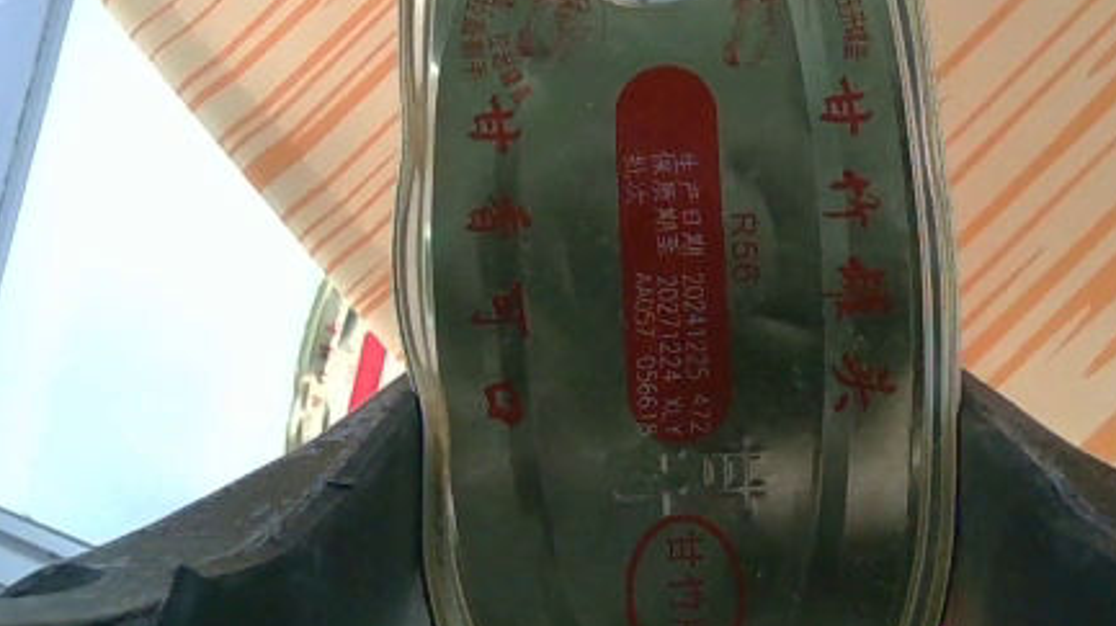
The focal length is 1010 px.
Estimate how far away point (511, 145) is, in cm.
12.2
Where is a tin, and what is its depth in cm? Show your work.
Pixel: (679, 282)
Opposite edges: (401, 303), (947, 246)
Span in pixels = √((947 - 401)² + (303 - 246)²) = 549 px
Actual span ≈ 6.7 cm
Distance from the camera = focal length · actual span / span in pixels = 1010 · 6.7 / 549 = 12.3 cm
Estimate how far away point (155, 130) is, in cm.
57.0
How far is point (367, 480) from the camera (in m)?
0.101
